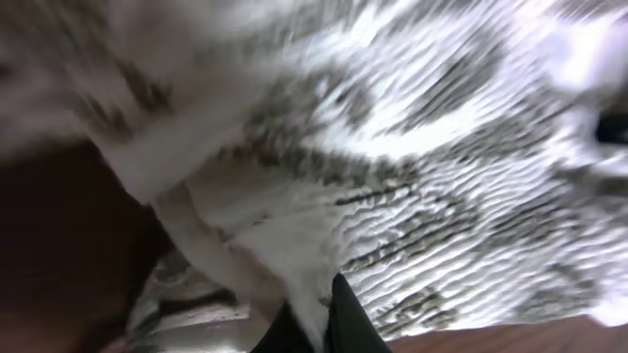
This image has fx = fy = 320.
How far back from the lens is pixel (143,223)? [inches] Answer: ~3.6 in
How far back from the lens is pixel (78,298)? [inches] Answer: ~3.5 in
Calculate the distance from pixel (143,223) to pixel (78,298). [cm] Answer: ~2.7 cm
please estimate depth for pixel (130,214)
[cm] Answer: ~9.0 cm
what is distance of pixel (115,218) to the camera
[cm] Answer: ~8.9 cm
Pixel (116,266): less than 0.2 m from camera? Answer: yep
